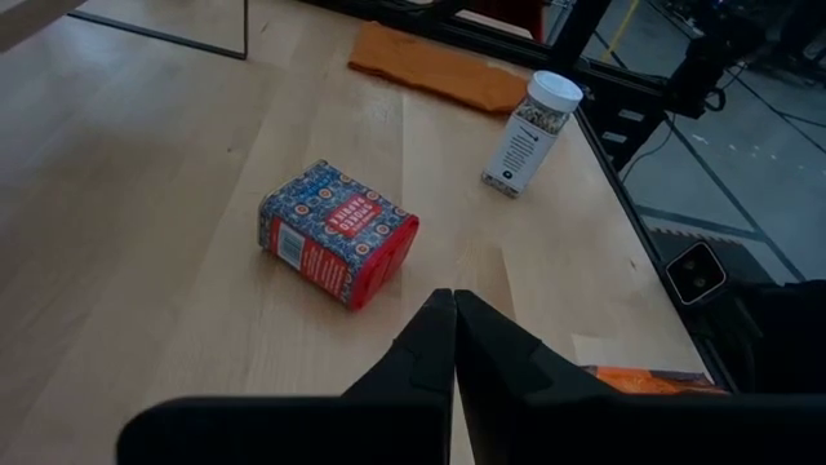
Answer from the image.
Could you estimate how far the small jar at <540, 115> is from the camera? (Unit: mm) 347 mm.
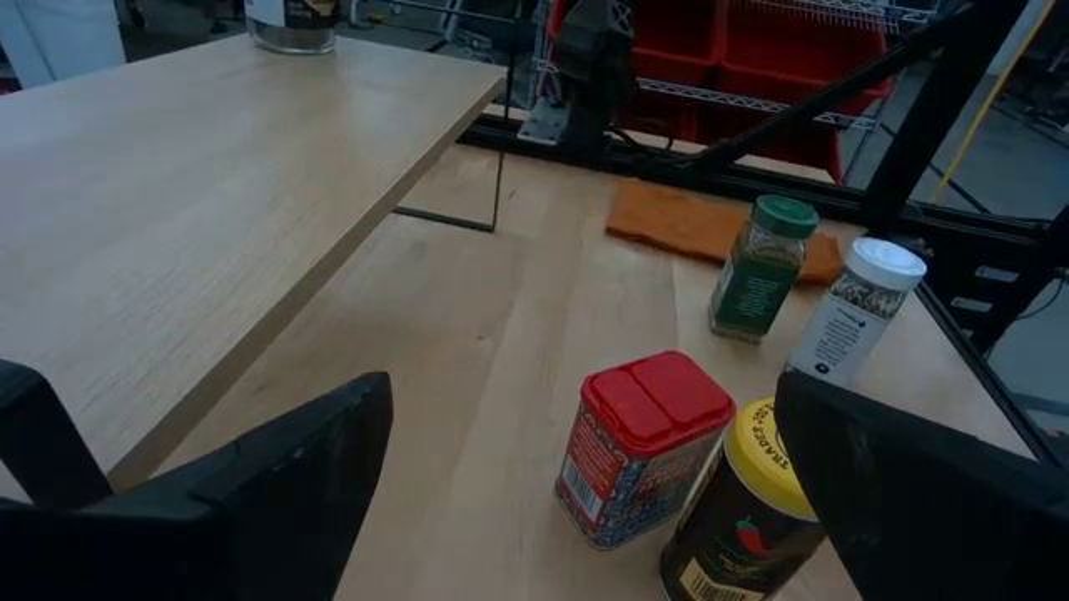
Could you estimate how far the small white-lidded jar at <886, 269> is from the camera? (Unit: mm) 328 mm.
